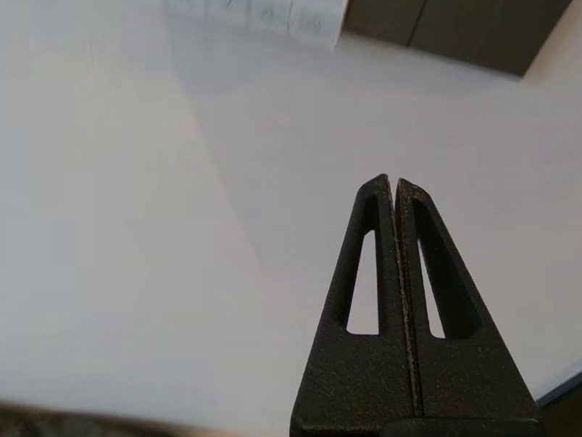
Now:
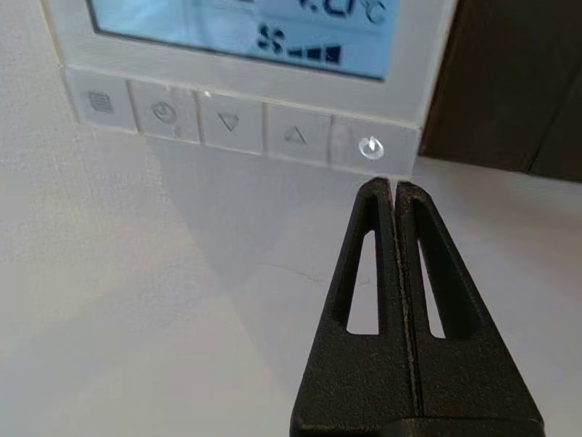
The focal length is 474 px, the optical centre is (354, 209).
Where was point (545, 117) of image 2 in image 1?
[415, 10]
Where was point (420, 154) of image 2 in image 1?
[342, 29]
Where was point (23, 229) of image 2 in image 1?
[57, 78]
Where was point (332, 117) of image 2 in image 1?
[291, 2]
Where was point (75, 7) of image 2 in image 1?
out of view
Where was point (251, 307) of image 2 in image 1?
[225, 147]
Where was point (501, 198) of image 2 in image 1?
[395, 66]
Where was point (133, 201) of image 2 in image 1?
[146, 58]
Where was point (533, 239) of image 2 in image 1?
[416, 98]
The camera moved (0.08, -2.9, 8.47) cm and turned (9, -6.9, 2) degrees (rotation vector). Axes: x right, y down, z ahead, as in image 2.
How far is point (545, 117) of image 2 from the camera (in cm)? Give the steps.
In image 1: (415, 10)
Lens distortion: small
With the camera's turn undone = (415, 10) rotated by (-9, 6.9, -2) degrees = (464, 87)
Disparity in x = 464 − 545 = -81 px
Pixels from centre = 464 − 354 = 110 px
Depth = (focal length × move right − pixels from centre × move ahead) ÷ disparity = (474 × 0.08 − 110 × 8.47) ÷ (-81) = (37.92 − 931.7) ÷ (-81) = -893.78 ÷ (-81) = 11.0 cm
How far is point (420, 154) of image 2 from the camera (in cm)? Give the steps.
In image 1: (342, 29)
Lens distortion: small
With the camera's turn undone = (342, 29) rotated by (-9, 6.9, -2) degrees = (394, 109)
Disparity in y = 109 − 154 = -45 px
Pixels from centre = 109 − 209 = -100 px
Depth = (focal length × move down − pixels from centre × move ahead) ÷ disparity = (474 × (-2.9) − (-100) × 8.47) ÷ (-45) = (-1374.6 − (-847)) ÷ (-45) = -527.6 ÷ (-45) = 11.7 cm
